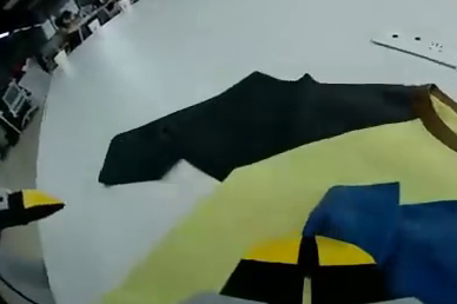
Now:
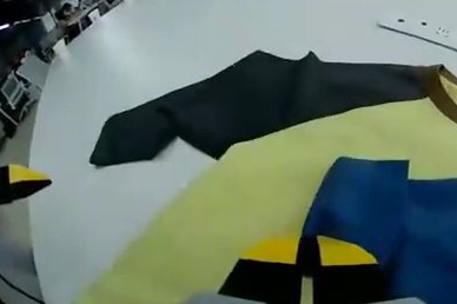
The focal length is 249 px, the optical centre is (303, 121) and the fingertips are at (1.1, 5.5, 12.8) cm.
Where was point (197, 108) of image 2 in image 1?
[199, 130]
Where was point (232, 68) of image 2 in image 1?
[232, 90]
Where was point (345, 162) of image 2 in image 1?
[339, 189]
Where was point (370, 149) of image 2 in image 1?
[363, 171]
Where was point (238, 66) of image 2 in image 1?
[237, 88]
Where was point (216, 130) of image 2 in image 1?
[218, 152]
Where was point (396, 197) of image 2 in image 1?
[388, 218]
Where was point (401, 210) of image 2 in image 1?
[393, 230]
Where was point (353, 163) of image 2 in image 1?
[347, 189]
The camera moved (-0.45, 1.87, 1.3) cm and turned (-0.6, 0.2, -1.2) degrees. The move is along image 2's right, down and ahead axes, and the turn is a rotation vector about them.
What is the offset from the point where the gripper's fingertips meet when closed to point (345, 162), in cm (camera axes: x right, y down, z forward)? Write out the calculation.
Match in image 1: (339, 189)
Lens distortion: too large to triangulate
Depth: about 16.6 cm
Right of the camera = (x - centre x) * depth / focal length = (345 - 303) * 16.6 / 249 = 2.8 cm
Down from the camera = (y - centre y) * depth / focal length = (162 - 121) * 16.6 / 249 = 2.7 cm
Offset = (right, down, depth) - fingertips = (2.8, 2.7, 16.6) - (1.1, 5.5, 12.8) = (1.7, -2.8, 3.8) cm
Between the fingers? no
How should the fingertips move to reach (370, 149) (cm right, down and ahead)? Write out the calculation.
Match in image 1: (363, 171)
Lens distortion: too large to triangulate
Depth: about 18.1 cm
Right of the camera = (x - centre x) * depth / focal length = (370 - 303) * 18.1 / 249 = 4.9 cm
Down from the camera = (y - centre y) * depth / focal length = (149 - 121) * 18.1 / 249 = 2.0 cm
Offset = (right, down, depth) - fingertips = (4.9, 2.0, 18.1) - (1.1, 5.5, 12.8) = (3.8, -3.5, 5.3) cm
Between the fingers? no
